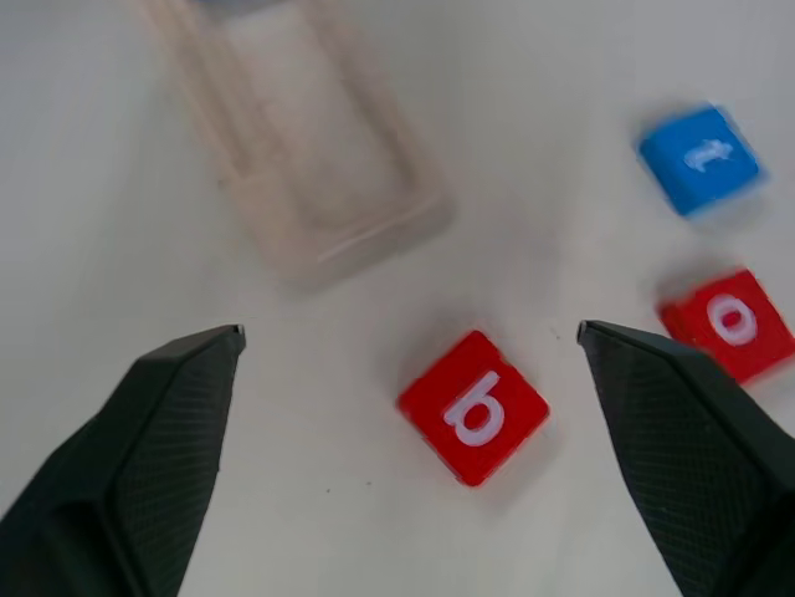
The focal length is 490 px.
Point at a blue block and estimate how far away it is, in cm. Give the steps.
Location: (697, 154)
Edge pixels: (674, 118), (724, 198)
Apparent size = sqrt((724 - 674)**2 + (198 - 118)**2) = 94 px
Actual size ~ 3.1 cm
Depth = focal length * actual size / apparent size = 490 * 3.1 / 94 = 16.2 cm
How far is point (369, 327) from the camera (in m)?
0.14
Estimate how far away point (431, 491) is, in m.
0.14
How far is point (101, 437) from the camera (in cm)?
6.1
